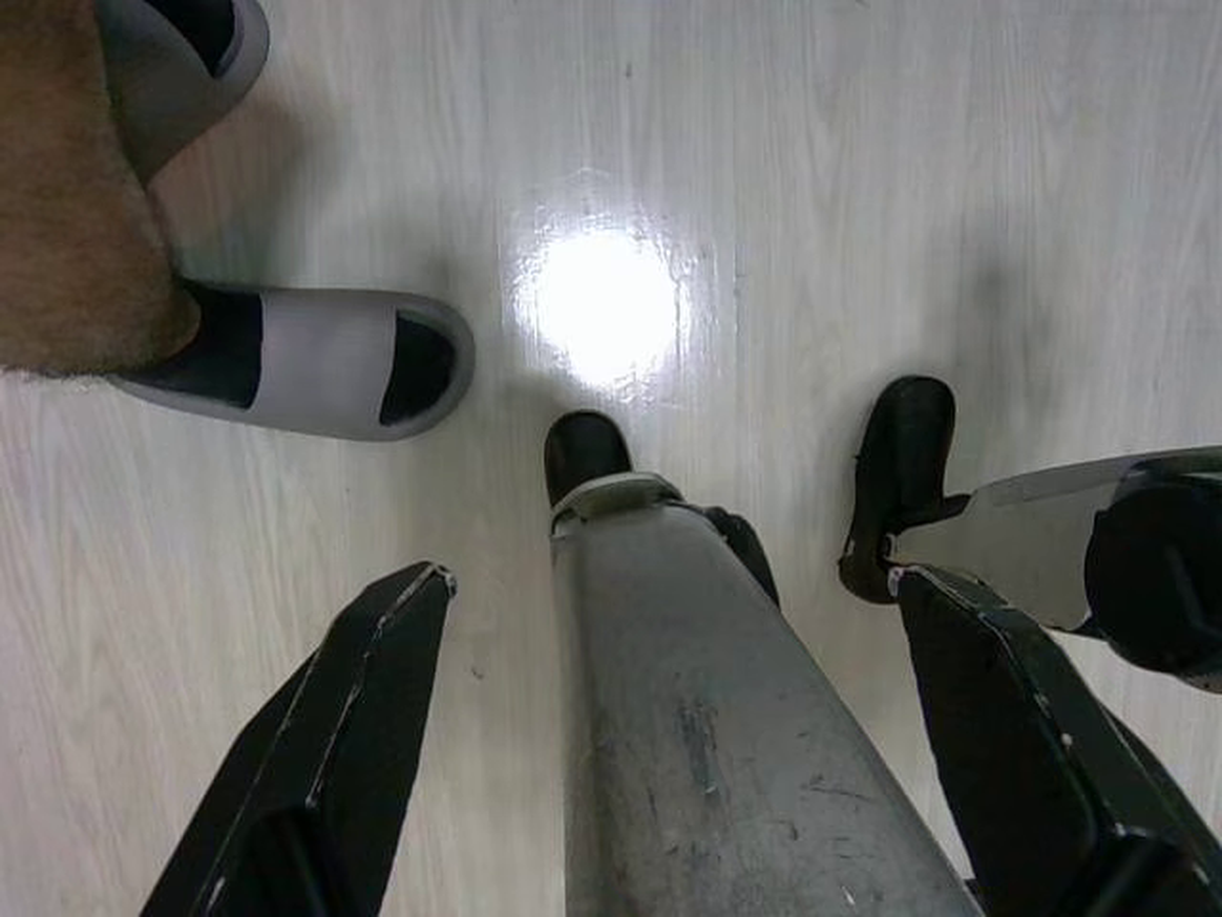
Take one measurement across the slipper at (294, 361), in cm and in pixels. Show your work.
Real size ≈ 9.8 cm
Endpoints: (291, 428), (299, 291)
Size in the image = √((299 − 291)² + (428 − 291)²) = 137 px
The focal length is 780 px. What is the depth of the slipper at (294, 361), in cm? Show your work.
Depth = focal length × real size ÷ size in the image = 780 × 9.8 ÷ 137 = 55.8 cm
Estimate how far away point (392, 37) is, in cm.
54.0
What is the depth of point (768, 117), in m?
0.579
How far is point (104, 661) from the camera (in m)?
0.615
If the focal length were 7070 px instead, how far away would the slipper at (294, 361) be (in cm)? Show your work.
Depth = focal length × real size ÷ size in the image = 7070 × 9.8 ÷ 137 = 505.7 cm
